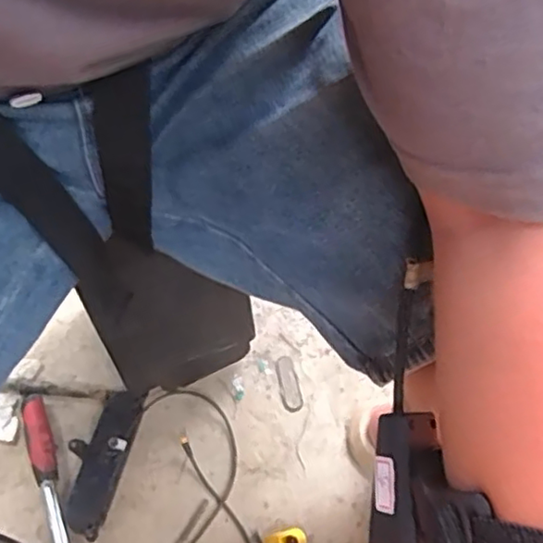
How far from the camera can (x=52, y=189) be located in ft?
1.296

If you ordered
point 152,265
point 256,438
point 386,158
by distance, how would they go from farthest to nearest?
point 256,438 > point 152,265 > point 386,158

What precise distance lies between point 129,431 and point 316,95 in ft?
1.695

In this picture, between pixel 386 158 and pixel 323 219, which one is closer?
pixel 386 158

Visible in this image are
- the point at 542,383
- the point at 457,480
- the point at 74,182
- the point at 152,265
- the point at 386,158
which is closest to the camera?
the point at 542,383

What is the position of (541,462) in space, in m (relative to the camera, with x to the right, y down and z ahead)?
(0.090, 0.064, 0.215)

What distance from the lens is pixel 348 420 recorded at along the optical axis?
2.492 feet

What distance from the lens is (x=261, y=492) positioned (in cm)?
71.7

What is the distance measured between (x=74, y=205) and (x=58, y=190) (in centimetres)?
1.9

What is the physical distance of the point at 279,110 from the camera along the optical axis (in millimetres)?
354

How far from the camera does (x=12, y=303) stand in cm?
39.8

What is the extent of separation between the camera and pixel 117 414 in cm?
72.3

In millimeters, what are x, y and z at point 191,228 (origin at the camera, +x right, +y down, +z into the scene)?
(-57, -31, 447)

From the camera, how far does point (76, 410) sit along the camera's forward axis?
30.04 inches

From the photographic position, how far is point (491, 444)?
23.0cm

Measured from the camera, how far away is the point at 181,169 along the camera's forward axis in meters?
0.409

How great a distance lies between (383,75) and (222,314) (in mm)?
503

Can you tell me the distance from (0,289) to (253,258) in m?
0.164

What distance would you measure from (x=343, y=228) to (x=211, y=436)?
1.521 ft

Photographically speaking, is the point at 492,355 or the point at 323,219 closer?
the point at 492,355

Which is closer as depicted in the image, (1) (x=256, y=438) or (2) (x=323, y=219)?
(2) (x=323, y=219)

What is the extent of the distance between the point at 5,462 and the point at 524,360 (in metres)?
0.671

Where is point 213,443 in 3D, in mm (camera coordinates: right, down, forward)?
(-68, 201, 747)
